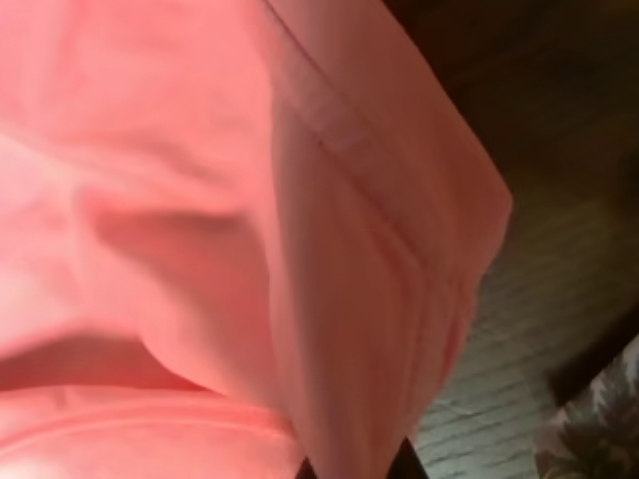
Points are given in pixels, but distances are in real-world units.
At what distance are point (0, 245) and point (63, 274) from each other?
27 mm

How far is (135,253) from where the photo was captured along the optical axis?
0.657ft

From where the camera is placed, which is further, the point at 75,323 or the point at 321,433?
the point at 75,323

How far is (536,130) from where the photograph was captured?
6.55 inches

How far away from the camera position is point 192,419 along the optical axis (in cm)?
19.5

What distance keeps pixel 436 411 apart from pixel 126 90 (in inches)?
5.32

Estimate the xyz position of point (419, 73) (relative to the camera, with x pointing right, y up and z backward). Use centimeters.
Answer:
(2.6, 4.4, -16.7)

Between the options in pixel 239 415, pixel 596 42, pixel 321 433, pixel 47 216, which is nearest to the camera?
pixel 321 433

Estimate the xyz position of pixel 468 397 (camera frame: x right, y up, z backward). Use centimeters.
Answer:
(4.3, -4.5, -17.8)

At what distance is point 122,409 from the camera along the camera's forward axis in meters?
0.203

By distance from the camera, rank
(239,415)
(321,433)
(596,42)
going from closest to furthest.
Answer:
(321,433) → (596,42) → (239,415)

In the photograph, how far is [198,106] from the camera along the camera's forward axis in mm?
195

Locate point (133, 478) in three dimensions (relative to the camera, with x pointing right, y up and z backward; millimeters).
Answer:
(-57, -74, -199)

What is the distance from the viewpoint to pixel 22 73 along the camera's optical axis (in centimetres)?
20.7

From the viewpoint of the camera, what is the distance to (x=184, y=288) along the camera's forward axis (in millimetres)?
195

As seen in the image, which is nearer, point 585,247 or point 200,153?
point 585,247

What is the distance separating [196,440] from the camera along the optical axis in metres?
0.194

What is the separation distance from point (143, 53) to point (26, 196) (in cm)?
6.3

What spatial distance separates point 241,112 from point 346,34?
44 mm

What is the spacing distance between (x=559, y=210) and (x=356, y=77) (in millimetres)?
64

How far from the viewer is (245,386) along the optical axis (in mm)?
190

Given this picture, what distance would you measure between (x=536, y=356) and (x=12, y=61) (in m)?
0.184
